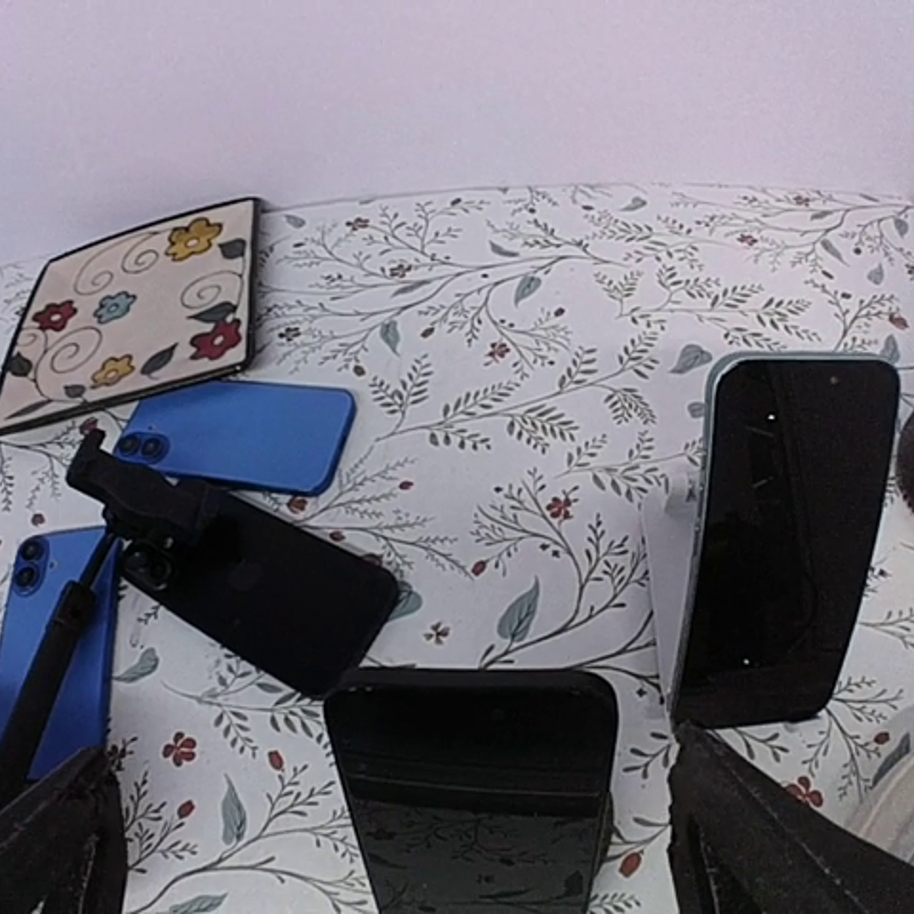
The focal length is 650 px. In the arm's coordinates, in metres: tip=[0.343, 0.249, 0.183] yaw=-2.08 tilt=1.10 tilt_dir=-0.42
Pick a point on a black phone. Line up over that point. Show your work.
Black phone: pixel (800, 427)
Going straight down, the gripper lands at: (446, 823)
Error right in the image ≈ 0.121 m
Error up in the image ≈ 0.095 m
Image right, in the arm's axes = (cos(yaw), sin(yaw)) = (cos(-2.08), sin(-2.08)) = (-0.487, -0.873)
Image up, in the arm's axes = (-sin(yaw), cos(yaw)) = (0.873, -0.487)
Move = error right × image right + error up × image up = 0.121 × (-0.487, -0.873) + 0.095 × (0.873, -0.487) = (0.024, -0.152) m
Goal = tip + move = (0.343, 0.249) + (0.024, -0.152) = (0.367, 0.097) m
Length of the move = √(0.024² + (-0.152)²) = 0.154 m
Lined up already (within 0.02 m)? 0.154 ≥ 0.02, so no
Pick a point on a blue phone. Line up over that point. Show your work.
Blue phone: pixel (238, 433)
Going straight down, the gripper lands at: (446, 823)
Error right in the image ≈ -0.115 m
Error up in the image ≈ 0.221 m
Image right, in the arm's axes = (cos(yaw), sin(yaw)) = (cos(-2.08), sin(-2.08)) = (-0.487, -0.873)
Image up, in the arm's axes = (-sin(yaw), cos(yaw)) = (0.873, -0.487)
Move = error right × image right + error up × image up = -0.115 × (-0.487, -0.873) + 0.221 × (0.873, -0.487) = (0.249, -0.007) m
Goal = tip + move = (0.343, 0.249) + (0.249, -0.007) = (0.592, 0.242) m
Length of the move = √(0.249² + (-0.007)²) = 0.249 m
Lined up already (within 0.02 m)? 0.249 ≥ 0.02, so no
